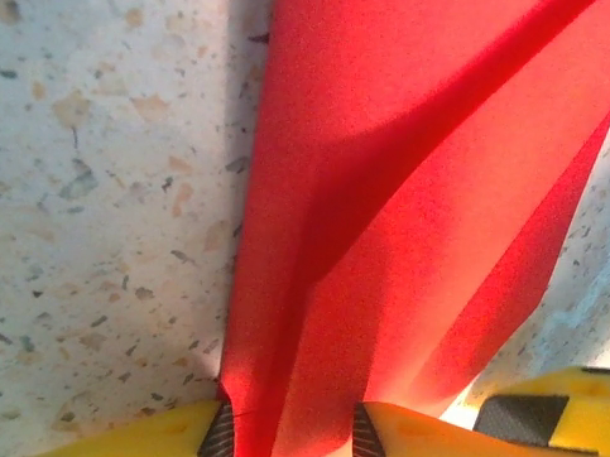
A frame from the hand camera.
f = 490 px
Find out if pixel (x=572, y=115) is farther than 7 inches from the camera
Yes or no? No
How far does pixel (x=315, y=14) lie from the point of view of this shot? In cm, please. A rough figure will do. 6 centimetres or so.
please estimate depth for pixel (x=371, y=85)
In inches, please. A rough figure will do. Maybe 3 inches.
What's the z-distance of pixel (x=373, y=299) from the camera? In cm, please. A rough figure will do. I'd estimate 9 centimetres.
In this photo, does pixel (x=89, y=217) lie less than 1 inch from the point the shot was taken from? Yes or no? No
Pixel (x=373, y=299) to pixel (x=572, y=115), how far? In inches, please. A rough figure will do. They're about 2 inches apart.
